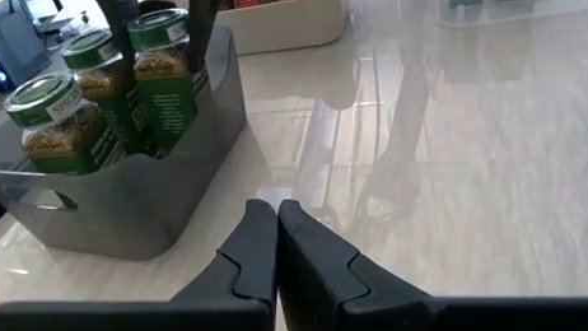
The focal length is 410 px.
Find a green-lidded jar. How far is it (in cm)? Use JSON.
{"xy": [172, 87], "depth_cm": 30.8}
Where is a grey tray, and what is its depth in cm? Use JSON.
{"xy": [138, 197], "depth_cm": 26.7}
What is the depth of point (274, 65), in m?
0.548
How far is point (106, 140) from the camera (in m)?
0.314
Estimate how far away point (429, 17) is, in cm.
54.8
